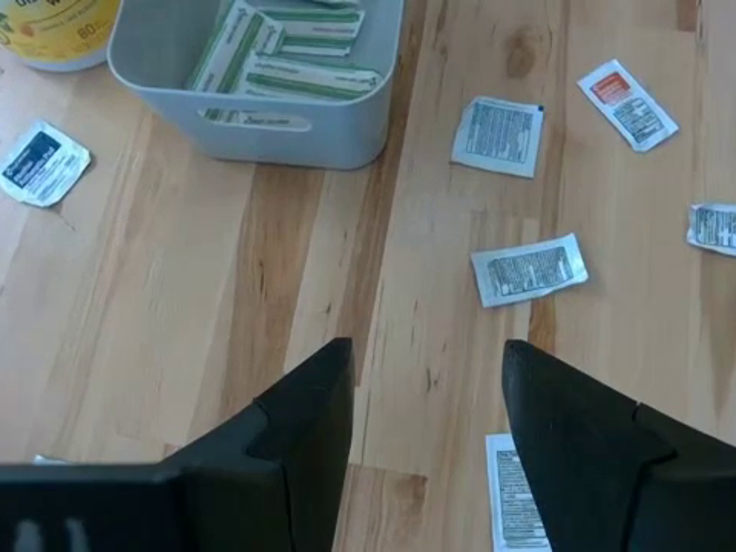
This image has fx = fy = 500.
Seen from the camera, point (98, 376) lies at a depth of 28.7 cm.
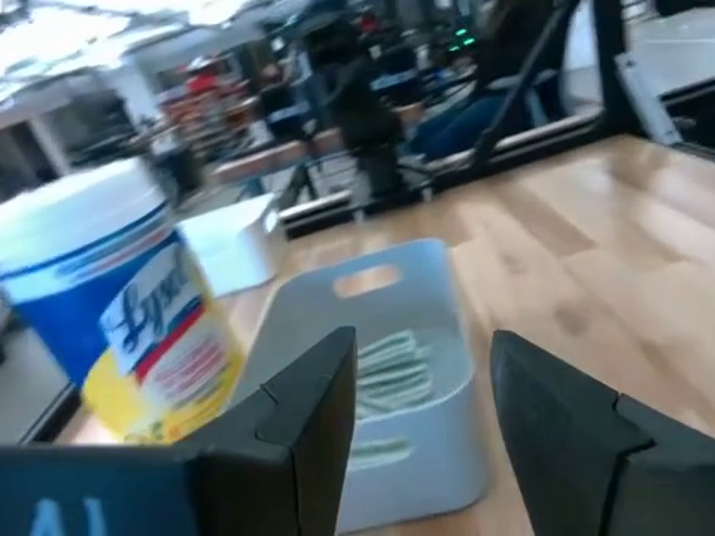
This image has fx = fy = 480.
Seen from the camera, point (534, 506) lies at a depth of 8.3 cm.
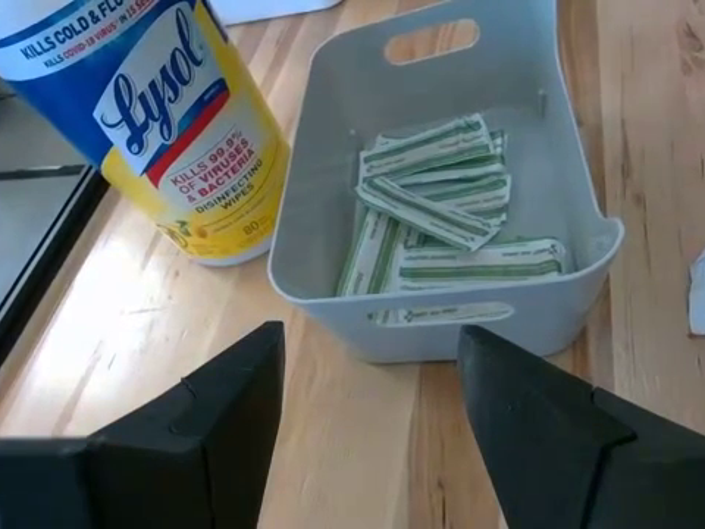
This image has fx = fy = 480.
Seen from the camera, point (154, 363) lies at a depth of 30.6 cm.
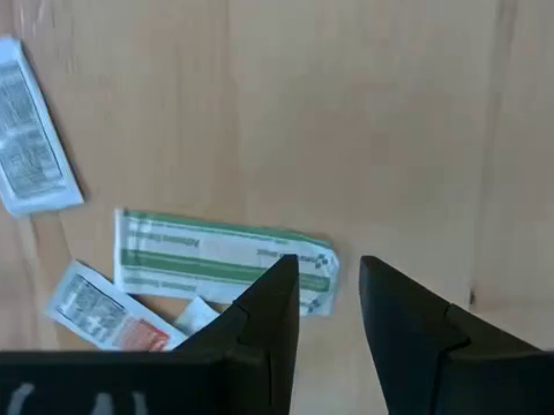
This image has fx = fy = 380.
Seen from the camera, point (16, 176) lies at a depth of 14.8 cm.
